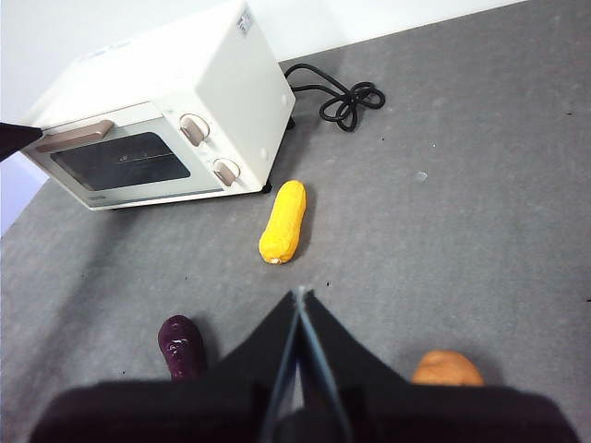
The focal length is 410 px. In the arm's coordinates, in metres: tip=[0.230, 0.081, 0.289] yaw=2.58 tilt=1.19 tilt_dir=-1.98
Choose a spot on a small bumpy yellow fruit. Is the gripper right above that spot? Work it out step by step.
Small bumpy yellow fruit: at (278, 244)
Spot straight below the gripper: below the picture
Offset right in the picture ~ -0.118 m
Offset up in the picture ~ 0.254 m
Picture right, in the arm's axes = (cos(yaw), sin(yaw)) = (cos(2.58), sin(2.58)) = (-0.846, 0.533)
Picture up, in the arm's axes = (-sin(yaw), cos(yaw)) = (-0.533, -0.846)
Move = offset right * picture right + offset up * picture up = -0.118 * (-0.846, 0.533) + 0.254 * (-0.533, -0.846) = (-0.036, -0.278) m
New position = tip + move = (0.230, 0.081) + (-0.036, -0.278) = (0.194, -0.197) m
Distance to move = sqrt((-0.036)**2 + (-0.278)**2) = 0.280 m
Lined up (within 0.02 m)? 0.280 >= 0.02, so no
